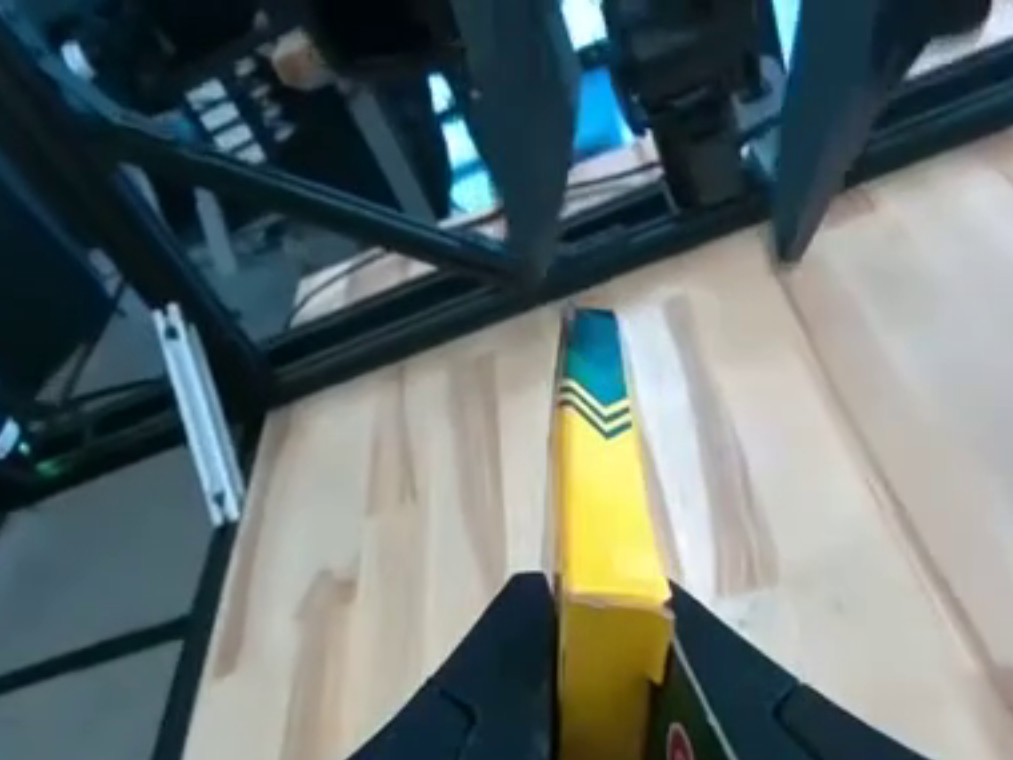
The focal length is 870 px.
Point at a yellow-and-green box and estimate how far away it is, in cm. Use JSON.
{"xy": [601, 521], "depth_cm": 9.6}
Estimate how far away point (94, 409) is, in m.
0.72
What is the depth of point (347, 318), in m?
0.66
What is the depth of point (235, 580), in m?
0.54
